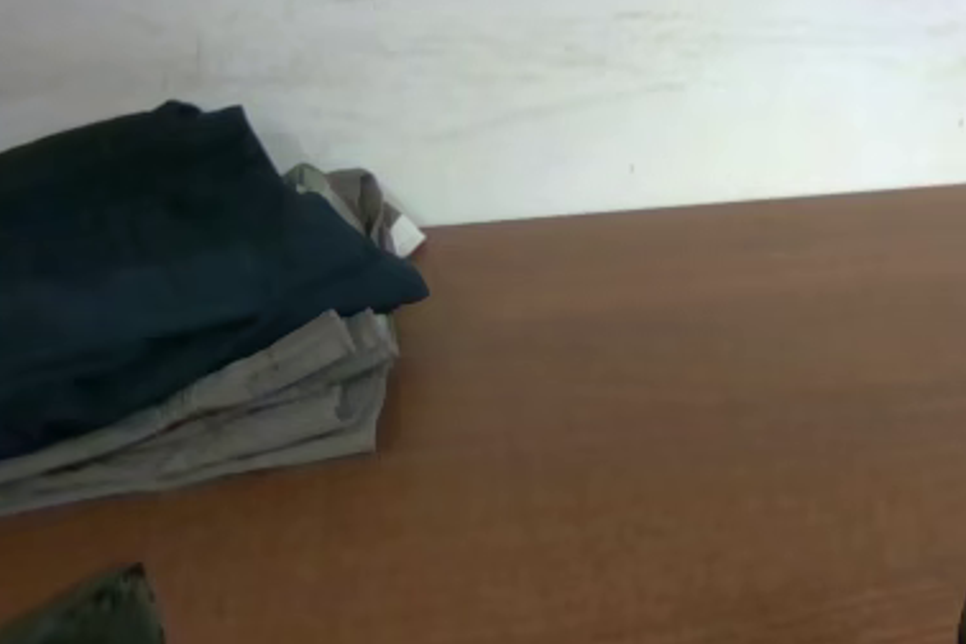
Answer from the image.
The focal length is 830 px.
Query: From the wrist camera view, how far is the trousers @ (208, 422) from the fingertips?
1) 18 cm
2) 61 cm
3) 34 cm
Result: 3
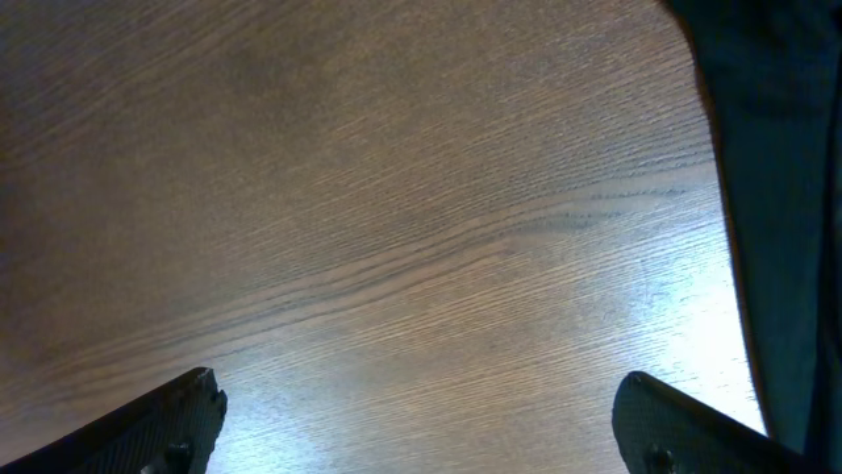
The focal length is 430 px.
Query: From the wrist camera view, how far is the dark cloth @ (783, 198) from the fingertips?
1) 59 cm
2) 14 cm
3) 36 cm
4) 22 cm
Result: 4
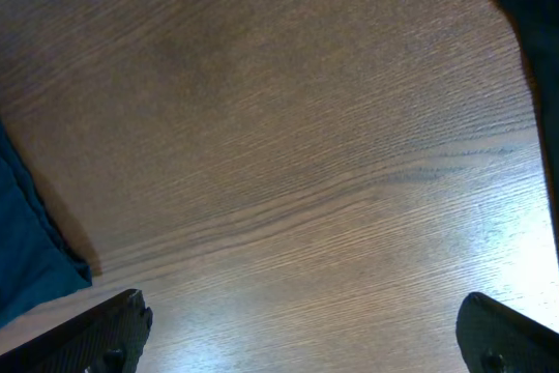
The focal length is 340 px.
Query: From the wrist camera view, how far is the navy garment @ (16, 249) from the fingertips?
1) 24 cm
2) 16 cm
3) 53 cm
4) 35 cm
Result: 4
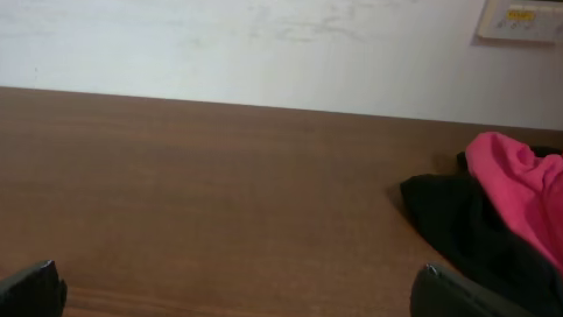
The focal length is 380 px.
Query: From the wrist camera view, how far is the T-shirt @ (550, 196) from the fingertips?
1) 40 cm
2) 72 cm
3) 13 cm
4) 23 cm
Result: 1
